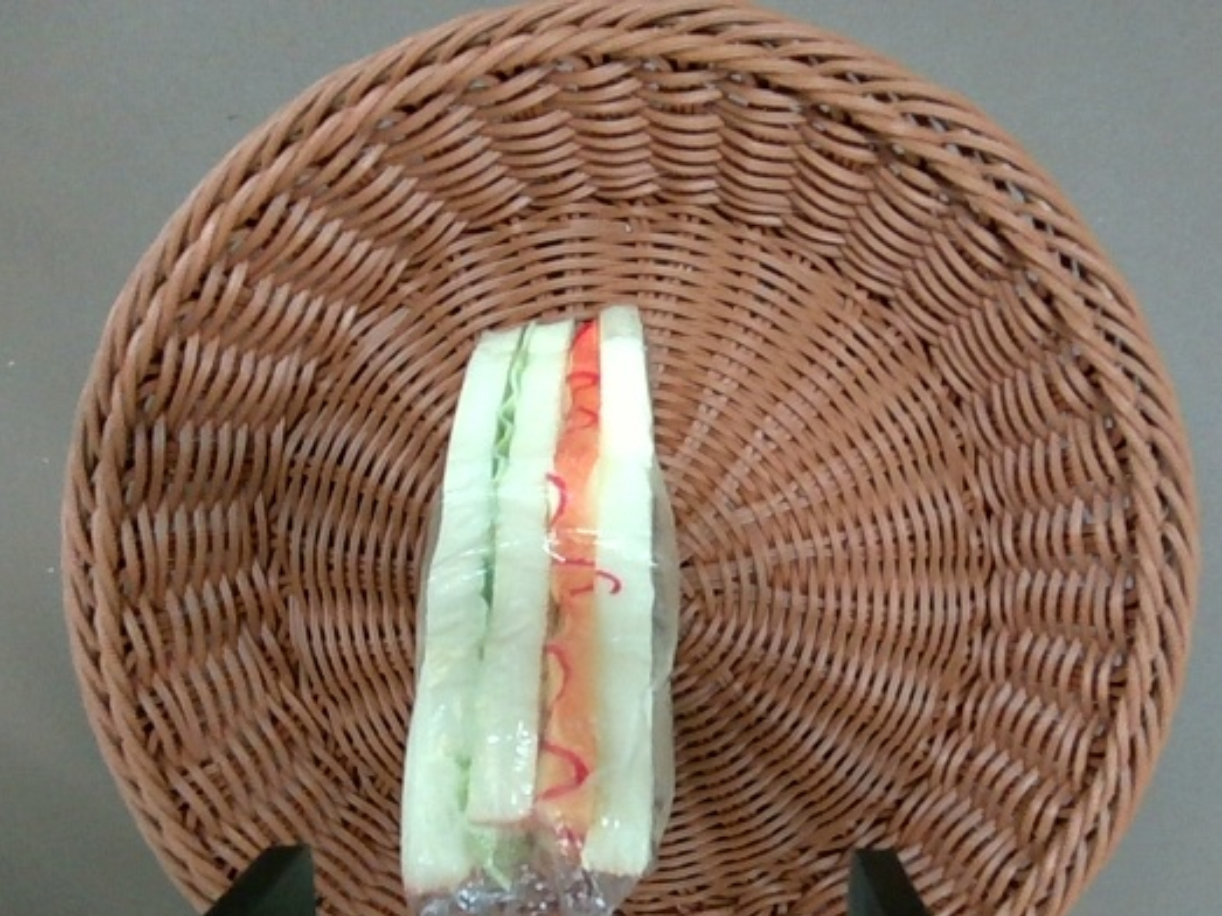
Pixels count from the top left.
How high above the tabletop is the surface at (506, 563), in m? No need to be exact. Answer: 0.09 m
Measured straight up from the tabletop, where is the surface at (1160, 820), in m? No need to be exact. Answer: 0.00 m
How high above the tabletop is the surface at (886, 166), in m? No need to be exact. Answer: 0.05 m
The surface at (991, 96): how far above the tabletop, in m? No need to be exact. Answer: 0.00 m
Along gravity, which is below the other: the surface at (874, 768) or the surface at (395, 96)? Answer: the surface at (874, 768)
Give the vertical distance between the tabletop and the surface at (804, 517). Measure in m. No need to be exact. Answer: 0.02 m
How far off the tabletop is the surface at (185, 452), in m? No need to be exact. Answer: 0.04 m
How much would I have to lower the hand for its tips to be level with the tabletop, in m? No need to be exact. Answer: 0.13 m
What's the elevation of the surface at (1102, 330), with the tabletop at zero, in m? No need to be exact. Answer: 0.06 m
